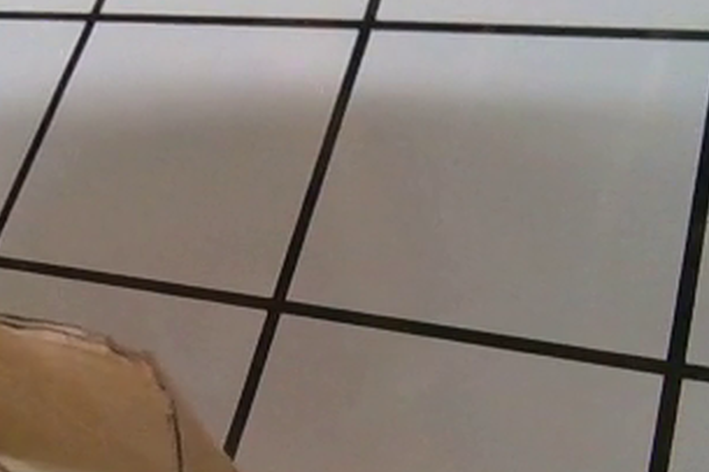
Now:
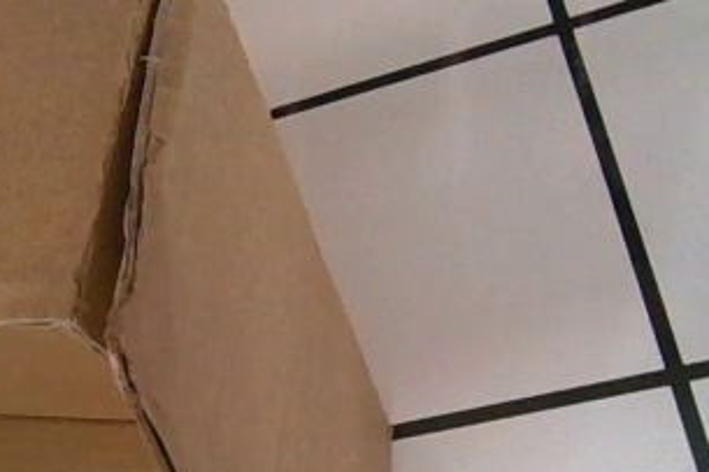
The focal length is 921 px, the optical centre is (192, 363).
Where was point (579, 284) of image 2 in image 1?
[627, 262]
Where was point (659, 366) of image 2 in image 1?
[662, 355]
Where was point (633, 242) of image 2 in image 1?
[693, 244]
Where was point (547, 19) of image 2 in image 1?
out of view
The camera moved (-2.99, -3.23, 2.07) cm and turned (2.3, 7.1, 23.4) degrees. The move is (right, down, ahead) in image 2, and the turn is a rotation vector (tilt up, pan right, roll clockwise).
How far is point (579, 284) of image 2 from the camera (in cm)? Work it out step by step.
Match in image 1: (627, 262)
Lens distortion: small
With the camera's turn undone = (627, 262) rotated by (-2.3, -7.1, -23.4) degrees = (432, 168)
Shift in x = 432 − 579 = -147 px
Pixels from centre = 432 − 192 = 240 px
Depth = (focal length × move right − pixels from centre × move ahead) / shift = (921 × (-2.99) − 240 × 2.07) / (-147) = (-2753.79 − 496.8) / (-147) = -3250.59 / (-147) = 22.1 cm
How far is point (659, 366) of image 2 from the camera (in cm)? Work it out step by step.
Match in image 1: (662, 355)
Lens distortion: small
With the camera's turn undone = (662, 355) rotated by (-2.3, -7.1, -23.4) degrees = (496, 237)
Shift in x = 496 − 659 = -163 px
Pixels from centre = 496 − 192 = 304 px
Depth = (focal length × move right − pixels from centre × move ahead) / shift = (921 × (-2.99) − 304 × 2.07) / (-163) = (-2753.79 − 629.28) / (-163) = -3383.07 / (-163) = 20.8 cm
